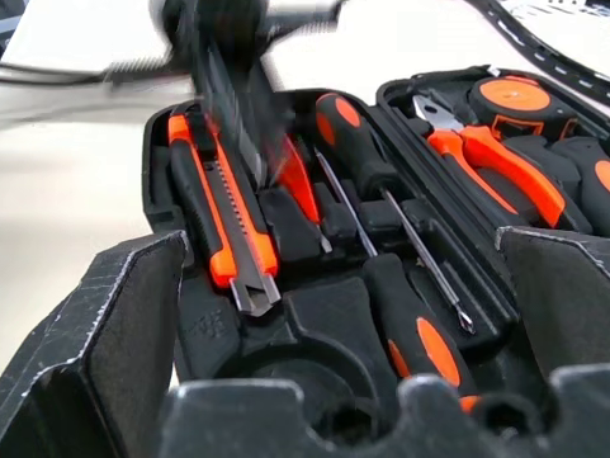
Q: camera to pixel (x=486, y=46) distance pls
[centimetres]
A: 48
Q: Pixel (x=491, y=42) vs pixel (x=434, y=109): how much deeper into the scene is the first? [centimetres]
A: 16
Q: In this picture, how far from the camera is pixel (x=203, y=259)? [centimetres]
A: 23
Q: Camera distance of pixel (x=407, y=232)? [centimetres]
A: 24
